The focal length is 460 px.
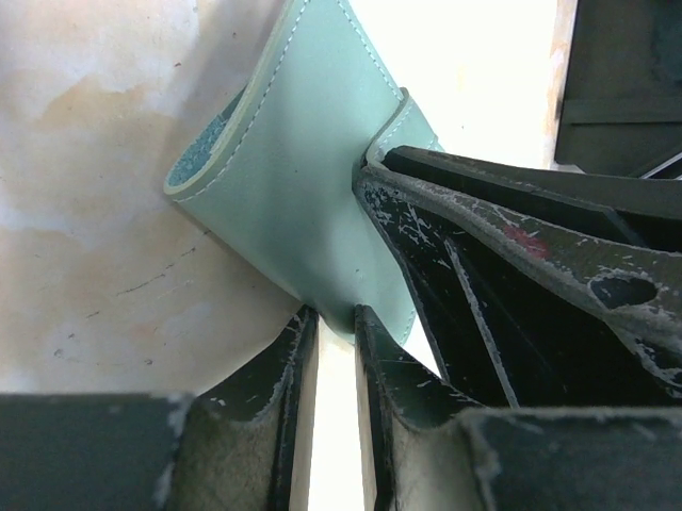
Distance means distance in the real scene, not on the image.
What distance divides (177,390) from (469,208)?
3.43 inches

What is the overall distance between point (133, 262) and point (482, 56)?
7.09 inches

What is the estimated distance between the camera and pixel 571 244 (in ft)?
0.284

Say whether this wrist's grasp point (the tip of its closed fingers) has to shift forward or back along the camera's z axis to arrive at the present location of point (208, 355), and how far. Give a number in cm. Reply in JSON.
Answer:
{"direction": "back", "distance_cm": 2.3}

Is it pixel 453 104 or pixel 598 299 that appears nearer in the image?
pixel 598 299

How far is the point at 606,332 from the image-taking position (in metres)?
0.084

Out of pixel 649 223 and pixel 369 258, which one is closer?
pixel 649 223

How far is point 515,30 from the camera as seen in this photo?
0.758 ft

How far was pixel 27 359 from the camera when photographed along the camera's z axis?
0.092 meters

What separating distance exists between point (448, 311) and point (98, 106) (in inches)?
3.88

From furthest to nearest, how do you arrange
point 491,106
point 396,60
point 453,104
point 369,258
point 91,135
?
point 491,106
point 453,104
point 396,60
point 369,258
point 91,135

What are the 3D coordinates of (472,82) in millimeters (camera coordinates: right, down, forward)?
(59, -78, 209)

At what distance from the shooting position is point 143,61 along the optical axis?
9.9 centimetres

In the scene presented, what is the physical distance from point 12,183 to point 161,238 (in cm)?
3.3

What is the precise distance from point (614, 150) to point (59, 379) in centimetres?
30.5

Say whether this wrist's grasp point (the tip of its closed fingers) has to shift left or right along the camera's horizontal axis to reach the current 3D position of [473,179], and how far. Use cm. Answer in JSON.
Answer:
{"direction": "right", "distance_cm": 3.5}

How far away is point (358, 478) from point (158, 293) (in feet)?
0.431

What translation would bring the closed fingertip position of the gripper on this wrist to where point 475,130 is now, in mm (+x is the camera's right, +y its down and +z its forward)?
(66, -79, 70)

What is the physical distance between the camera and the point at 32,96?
3.36 inches

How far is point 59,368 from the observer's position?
0.319ft

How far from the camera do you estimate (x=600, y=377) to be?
3.54 inches

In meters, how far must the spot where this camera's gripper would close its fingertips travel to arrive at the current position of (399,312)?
0.026

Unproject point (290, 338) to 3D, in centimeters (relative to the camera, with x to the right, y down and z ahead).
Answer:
(-1.2, 2.0, 11.1)

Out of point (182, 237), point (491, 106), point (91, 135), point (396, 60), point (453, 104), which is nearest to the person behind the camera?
point (91, 135)

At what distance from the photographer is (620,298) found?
0.237 feet

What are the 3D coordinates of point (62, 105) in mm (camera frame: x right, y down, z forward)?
(-55, -30, 89)
